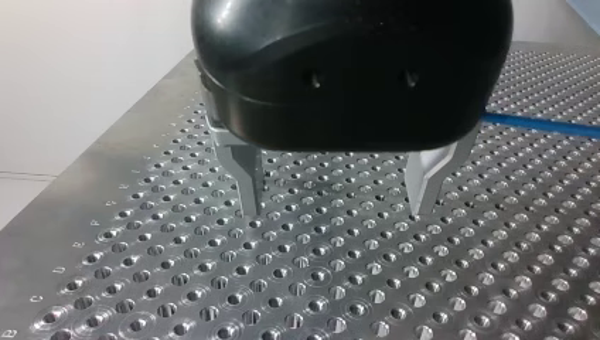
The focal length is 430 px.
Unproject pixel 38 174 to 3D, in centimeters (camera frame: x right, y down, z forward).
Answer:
(-90.7, -2.8, 147.2)

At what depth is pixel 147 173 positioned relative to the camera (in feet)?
0.999

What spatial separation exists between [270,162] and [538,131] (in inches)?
9.94

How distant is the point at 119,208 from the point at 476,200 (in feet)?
0.770

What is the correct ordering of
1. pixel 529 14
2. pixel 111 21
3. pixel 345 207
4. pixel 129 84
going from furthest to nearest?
pixel 129 84 > pixel 111 21 > pixel 529 14 > pixel 345 207

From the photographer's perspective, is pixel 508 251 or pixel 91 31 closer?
pixel 508 251

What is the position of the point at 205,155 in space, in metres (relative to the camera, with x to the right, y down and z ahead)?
(-0.076, -0.022, 0.331)

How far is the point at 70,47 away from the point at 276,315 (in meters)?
1.271

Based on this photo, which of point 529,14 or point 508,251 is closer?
point 508,251

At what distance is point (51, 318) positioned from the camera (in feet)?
0.646

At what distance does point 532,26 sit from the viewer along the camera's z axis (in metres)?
1.088

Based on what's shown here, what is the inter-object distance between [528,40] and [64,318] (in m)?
1.222

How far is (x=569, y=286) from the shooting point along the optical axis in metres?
0.230

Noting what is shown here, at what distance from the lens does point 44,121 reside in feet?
4.435

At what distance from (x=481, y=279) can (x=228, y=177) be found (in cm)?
17.6

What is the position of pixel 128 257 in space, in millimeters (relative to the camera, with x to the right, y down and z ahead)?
(-96, 40, 233)

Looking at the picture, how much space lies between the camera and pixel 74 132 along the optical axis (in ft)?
4.496

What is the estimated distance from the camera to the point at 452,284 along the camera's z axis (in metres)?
0.228

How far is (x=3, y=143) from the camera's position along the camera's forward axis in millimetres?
1412

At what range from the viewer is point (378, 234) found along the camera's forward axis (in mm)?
259

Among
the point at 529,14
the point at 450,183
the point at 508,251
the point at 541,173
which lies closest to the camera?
the point at 508,251

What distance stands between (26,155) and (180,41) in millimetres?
703

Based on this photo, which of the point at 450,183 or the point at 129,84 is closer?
the point at 450,183
